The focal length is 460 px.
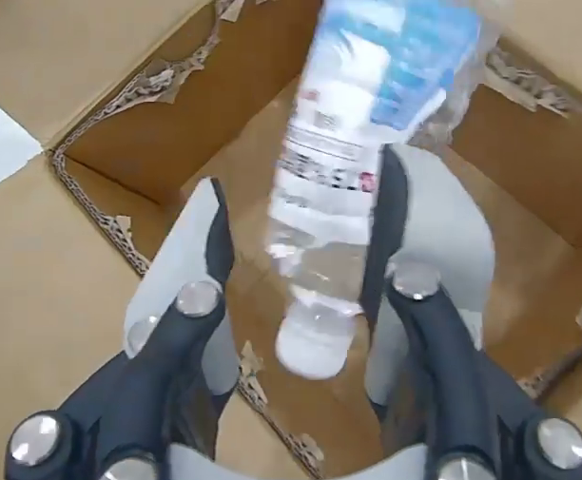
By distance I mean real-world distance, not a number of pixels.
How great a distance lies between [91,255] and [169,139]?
13.1 centimetres

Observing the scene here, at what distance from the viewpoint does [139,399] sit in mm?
77

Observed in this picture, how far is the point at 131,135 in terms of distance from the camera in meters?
0.325

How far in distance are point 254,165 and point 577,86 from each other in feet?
0.906

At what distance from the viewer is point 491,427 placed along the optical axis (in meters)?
0.070

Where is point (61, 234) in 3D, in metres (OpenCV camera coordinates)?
(-0.127, -0.003, 0.268)

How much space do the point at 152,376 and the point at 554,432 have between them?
6.2cm

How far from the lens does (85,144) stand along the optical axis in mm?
298

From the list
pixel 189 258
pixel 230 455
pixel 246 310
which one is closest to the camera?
pixel 189 258

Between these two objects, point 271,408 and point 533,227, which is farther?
point 533,227

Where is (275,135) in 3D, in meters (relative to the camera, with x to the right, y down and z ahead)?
(-0.015, -0.094, 0.427)

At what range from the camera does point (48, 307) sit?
262 mm

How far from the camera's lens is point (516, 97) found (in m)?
0.257

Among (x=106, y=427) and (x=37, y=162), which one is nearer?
(x=106, y=427)

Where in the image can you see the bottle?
(378, 78)

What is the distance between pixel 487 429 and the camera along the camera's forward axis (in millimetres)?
69

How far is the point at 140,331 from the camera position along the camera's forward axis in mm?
90

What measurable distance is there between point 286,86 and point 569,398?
333 mm
